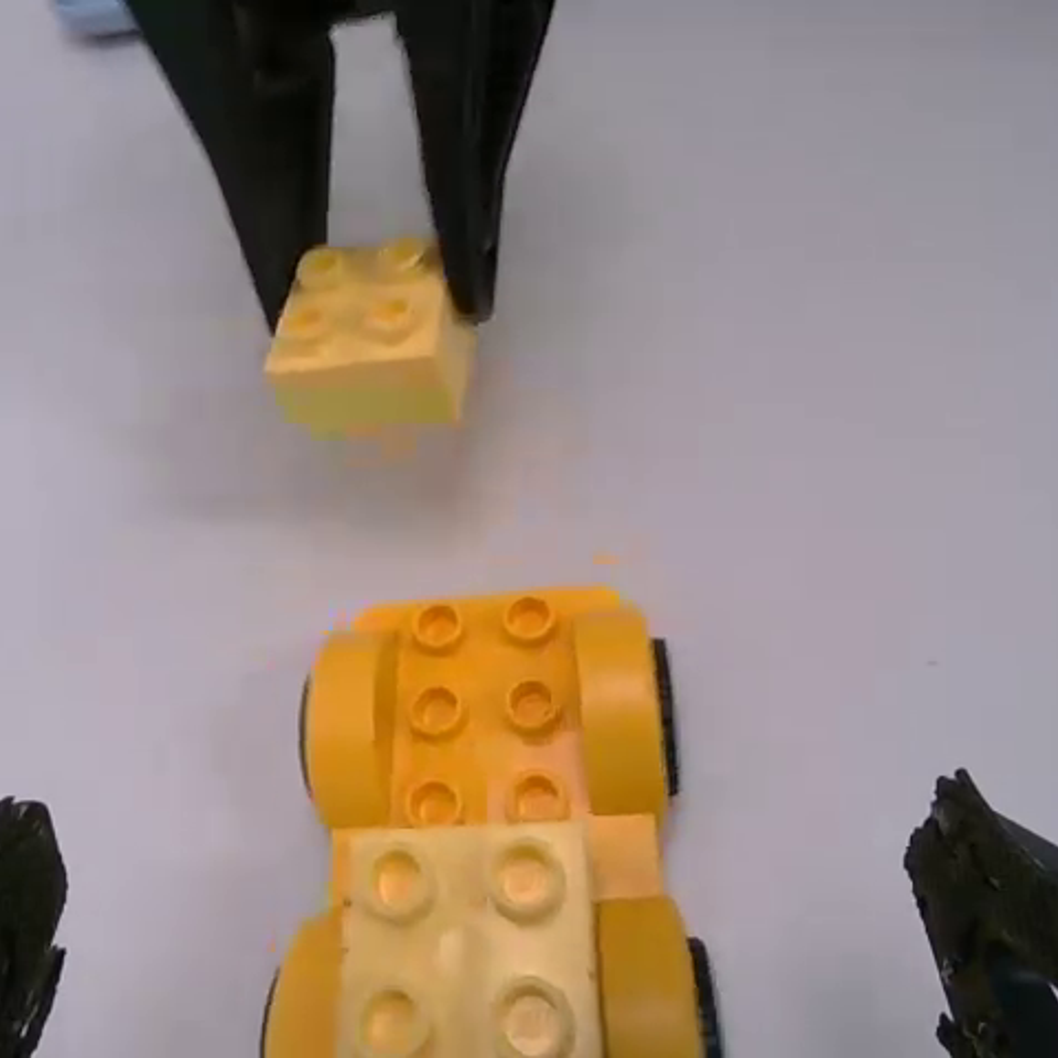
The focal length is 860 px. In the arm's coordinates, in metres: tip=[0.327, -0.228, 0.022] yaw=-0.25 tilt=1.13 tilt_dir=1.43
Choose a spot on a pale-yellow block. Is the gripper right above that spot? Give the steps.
Pale-yellow block: at (371, 351)
Going straight down, the gripper lands at: (507, 894)
Error right in the image ≈ -0.019 m
Error up in the image ≈ 0.091 m
Image right, in the arm's axes = (cos(yaw), sin(yaw)) = (cos(-0.25), sin(-0.25)) = (0.969, -0.247)
Image up, in the arm's axes = (-sin(yaw), cos(yaw)) = (0.247, 0.969)
Move = error right · image right + error up · image up = -0.019 · (0.969, -0.247) + 0.091 · (0.247, 0.969) = (0.004, 0.093) m
Goal = tip + move = (0.327, -0.228) + (0.004, 0.093) = (0.331, -0.135) m
Length of the move = √(0.004² + 0.093²) = 0.093 m
Lined up (within 0.02 m)? 0.093 ≥ 0.02, so no
